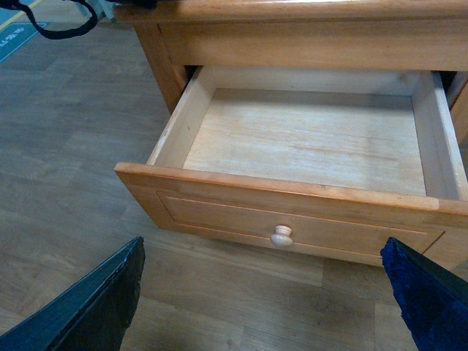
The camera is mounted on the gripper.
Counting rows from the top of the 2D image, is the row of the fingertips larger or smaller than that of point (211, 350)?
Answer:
smaller
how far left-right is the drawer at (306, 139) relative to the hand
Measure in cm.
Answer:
right by 9.7 centimetres
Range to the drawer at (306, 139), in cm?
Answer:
42.8 centimetres
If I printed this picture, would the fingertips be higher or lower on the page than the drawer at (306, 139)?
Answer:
lower
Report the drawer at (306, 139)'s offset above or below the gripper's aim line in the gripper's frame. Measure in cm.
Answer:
down by 9.4 centimetres
